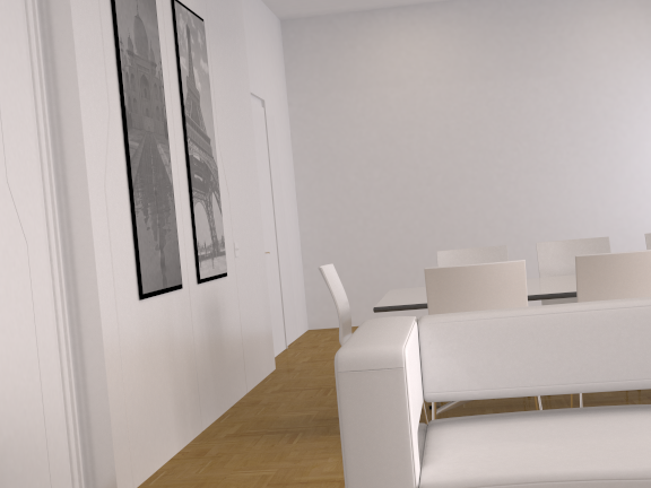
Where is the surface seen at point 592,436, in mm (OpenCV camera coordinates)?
(735, 531, 2761)

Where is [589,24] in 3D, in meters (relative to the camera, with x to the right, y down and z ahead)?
(2.84, -2.36, 10.86)

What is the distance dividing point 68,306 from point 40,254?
33 cm

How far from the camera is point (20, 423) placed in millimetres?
3972

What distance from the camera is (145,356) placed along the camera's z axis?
5062mm

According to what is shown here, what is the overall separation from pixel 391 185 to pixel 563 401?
18.1ft

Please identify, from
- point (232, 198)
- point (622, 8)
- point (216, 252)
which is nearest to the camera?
point (216, 252)

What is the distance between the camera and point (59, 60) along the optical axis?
4.49m

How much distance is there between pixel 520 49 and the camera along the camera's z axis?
1096 centimetres

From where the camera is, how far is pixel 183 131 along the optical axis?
20.2 ft

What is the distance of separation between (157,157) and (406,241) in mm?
5963

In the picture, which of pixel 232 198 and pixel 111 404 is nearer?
pixel 111 404

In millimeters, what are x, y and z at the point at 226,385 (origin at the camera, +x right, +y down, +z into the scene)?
(-663, 950, 6689)

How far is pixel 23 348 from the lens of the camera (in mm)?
4054

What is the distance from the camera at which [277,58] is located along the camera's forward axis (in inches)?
428

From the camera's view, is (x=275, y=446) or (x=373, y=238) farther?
(x=373, y=238)

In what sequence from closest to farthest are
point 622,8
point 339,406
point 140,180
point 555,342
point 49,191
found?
point 339,406, point 555,342, point 49,191, point 140,180, point 622,8

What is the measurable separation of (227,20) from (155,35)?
2123 mm

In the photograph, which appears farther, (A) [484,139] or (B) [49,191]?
(A) [484,139]

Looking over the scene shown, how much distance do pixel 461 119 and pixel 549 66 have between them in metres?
1.10

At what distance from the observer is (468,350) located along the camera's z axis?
309cm

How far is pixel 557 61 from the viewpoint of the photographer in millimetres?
10909

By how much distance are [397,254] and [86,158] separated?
6.98m
